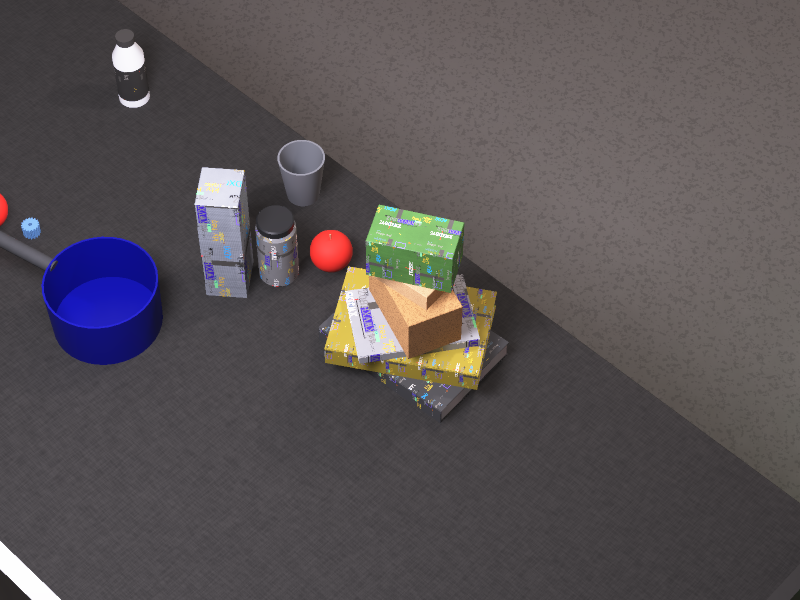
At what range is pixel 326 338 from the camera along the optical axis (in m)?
2.663

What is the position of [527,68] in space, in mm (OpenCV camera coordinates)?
(280, -508, 3929)

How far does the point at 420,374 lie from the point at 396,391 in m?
0.053

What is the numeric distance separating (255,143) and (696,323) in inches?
41.61

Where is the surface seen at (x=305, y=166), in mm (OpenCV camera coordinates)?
(-150, -212, 2840)

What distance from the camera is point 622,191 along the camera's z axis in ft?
12.198

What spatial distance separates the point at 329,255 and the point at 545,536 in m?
0.552

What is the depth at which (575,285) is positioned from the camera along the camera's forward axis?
11.711ft

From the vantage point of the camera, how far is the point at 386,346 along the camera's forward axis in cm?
257.3

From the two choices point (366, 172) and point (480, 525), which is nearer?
point (480, 525)

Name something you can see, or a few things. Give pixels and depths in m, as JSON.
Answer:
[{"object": "gear", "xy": [31, 228], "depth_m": 2.781}]

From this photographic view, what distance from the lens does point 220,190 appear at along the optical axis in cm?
257.3

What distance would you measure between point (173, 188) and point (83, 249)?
0.762ft

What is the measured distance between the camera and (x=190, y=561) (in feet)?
8.052

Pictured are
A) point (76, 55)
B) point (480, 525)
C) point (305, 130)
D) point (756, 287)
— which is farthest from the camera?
point (305, 130)

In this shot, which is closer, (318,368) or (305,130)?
(318,368)

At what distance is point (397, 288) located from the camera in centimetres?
252.4

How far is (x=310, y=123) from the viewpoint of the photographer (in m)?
3.828
